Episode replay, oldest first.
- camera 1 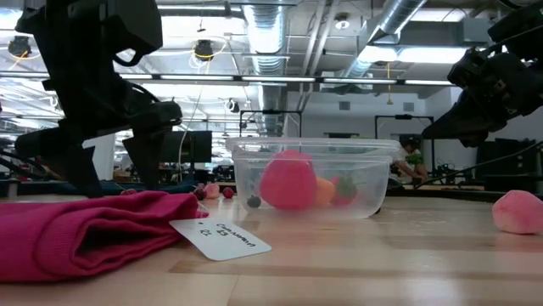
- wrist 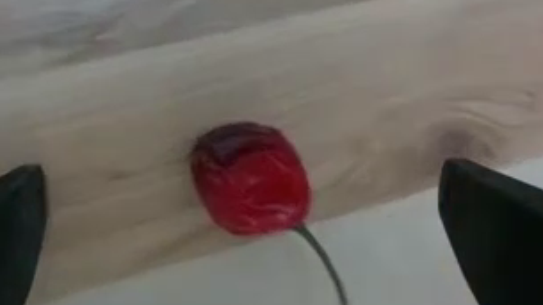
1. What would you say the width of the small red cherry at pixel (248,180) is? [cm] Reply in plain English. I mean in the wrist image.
Maybe 2.0 cm.
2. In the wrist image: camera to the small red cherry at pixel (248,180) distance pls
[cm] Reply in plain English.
10.4 cm or so.
